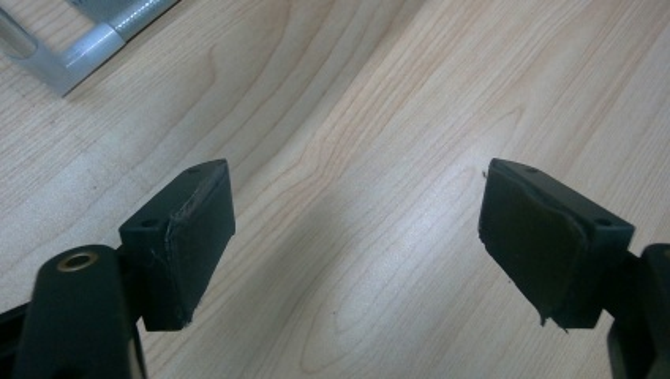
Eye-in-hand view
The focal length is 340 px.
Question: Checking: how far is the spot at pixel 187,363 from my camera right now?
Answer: 13.6 cm

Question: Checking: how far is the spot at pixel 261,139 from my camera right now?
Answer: 15.7 cm

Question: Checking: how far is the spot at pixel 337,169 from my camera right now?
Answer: 16.1 cm

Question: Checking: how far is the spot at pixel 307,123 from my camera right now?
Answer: 16.2 cm

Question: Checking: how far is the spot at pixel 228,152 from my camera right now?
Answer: 15.3 cm

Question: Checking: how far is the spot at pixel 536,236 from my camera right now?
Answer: 8.1 cm

